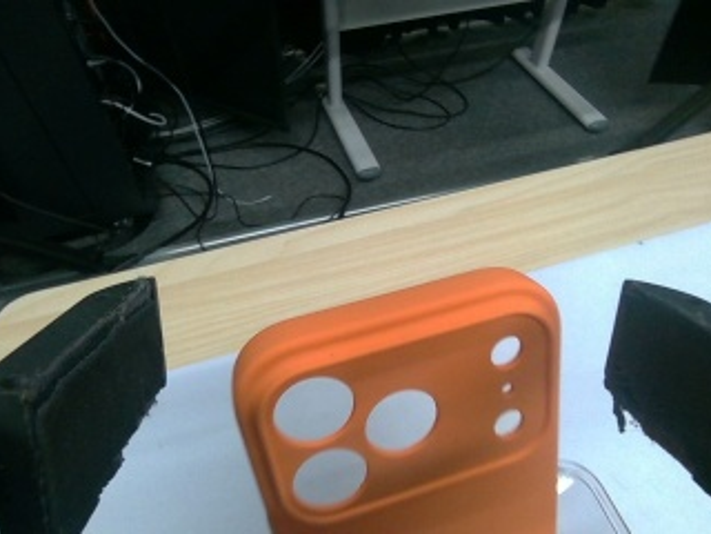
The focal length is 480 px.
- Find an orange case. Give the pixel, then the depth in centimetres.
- column 405, row 423, 23.0 cm
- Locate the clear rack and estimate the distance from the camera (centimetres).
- I don't see a clear rack.
